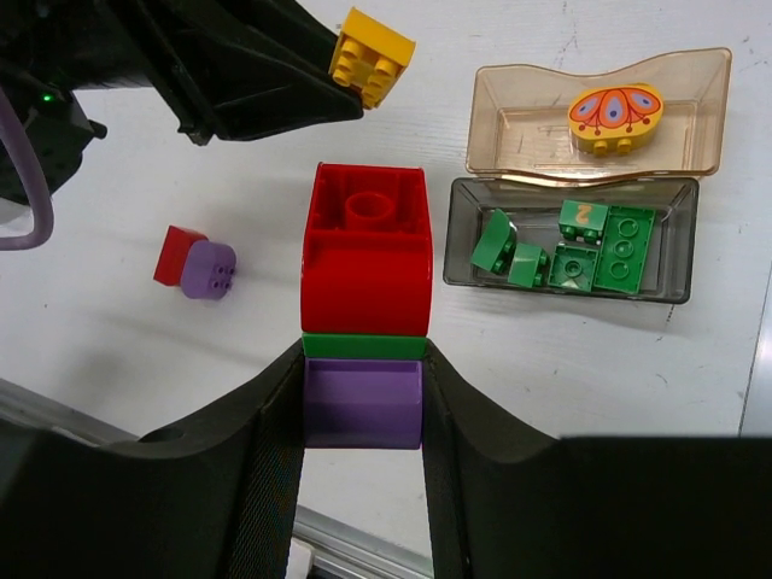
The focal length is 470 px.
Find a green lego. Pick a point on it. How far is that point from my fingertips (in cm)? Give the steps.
Where the fingertips would meet: pixel (366, 349), depth ≈ 14.9 cm
Green lego: pixel (631, 223), depth ≈ 35.1 cm
Ahead = object depth − fingertip depth = 35.1 − 14.9 = 20.2 cm
Right of the fingertips ≈ 19.0 cm
Down from the fingertips ≈ -7.1 cm
Distance = √(ahead² + right² + down²) = √(20.2² + 19.0² + (-7.1)²) = 28.6 cm
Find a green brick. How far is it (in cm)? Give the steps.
Pixel: (346, 346)
Edges: (303, 345), (424, 348)
Size in the image = √((424 − 303)² + (348 − 345)²) = 121 px
Physical size ≈ 3.2 cm
Distance from the camera = focal length × physical size / size in the image = 470 × 3.2 / 121 = 12.4 cm
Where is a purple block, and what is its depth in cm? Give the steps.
Pixel: (360, 403)
Edges: (363, 360), (363, 448)
Size in the image = 448 − 360 = 88 px
Physical size ≈ 2.4 cm
Distance from the camera = focal length × physical size / size in the image = 470 × 2.4 / 88 = 12.8 cm
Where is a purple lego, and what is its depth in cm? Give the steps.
Pixel: (210, 264)
Edges: (201, 298), (215, 243)
Size in the image = √((215 − 201)² + (298 − 243)²) = 57 px
Physical size ≈ 5.9 cm
Distance from the camera = focal length × physical size / size in the image = 470 × 5.9 / 57 = 48.6 cm
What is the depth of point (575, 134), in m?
0.351
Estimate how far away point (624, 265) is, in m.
0.350
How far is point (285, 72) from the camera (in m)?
0.235
